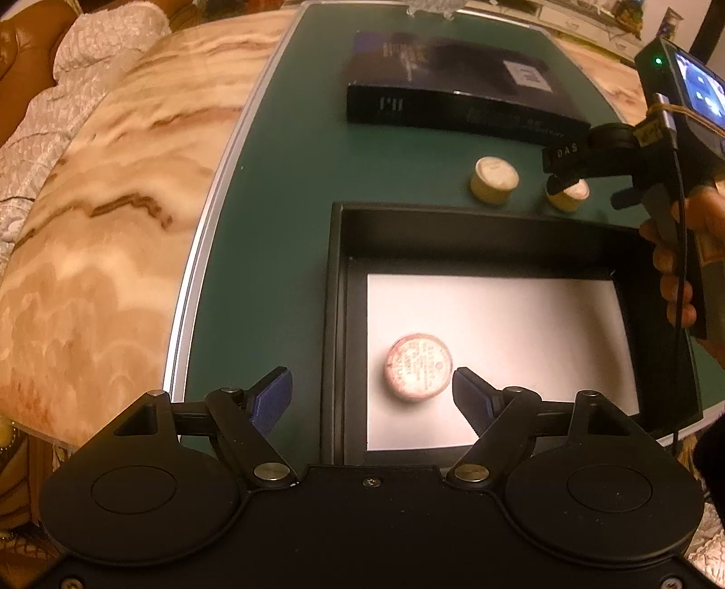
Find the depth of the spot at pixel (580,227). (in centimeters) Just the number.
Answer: 21.7
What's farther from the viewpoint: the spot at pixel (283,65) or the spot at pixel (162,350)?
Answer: spot at pixel (283,65)
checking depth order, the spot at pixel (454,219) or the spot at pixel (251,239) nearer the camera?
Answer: spot at pixel (454,219)
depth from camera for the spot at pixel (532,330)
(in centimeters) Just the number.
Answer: 23.8
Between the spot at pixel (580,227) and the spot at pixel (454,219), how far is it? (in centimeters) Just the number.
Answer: 10.2
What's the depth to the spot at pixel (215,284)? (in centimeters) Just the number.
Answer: 24.6
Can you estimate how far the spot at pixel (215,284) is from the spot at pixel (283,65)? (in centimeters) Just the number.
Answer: 35.2
